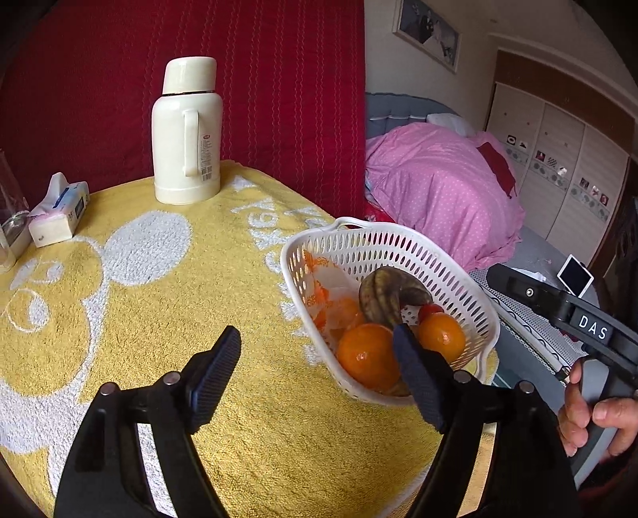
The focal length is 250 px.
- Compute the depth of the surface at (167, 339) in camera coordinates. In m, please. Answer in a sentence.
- The camera is separated from the surface at (167, 339) by 0.177 metres.
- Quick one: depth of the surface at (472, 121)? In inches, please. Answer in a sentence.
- In this image, the depth of the surface at (472, 121) is roughly 87.4 inches.
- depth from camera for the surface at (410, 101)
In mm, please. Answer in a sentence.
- The z-distance from the camera to the surface at (410, 101) is 1414 millimetres.
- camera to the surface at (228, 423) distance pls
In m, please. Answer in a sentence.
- In this image, the depth of the surface at (228, 423) is roughly 0.139 metres.
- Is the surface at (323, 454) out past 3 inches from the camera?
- Yes.
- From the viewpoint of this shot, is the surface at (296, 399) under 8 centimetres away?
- No.
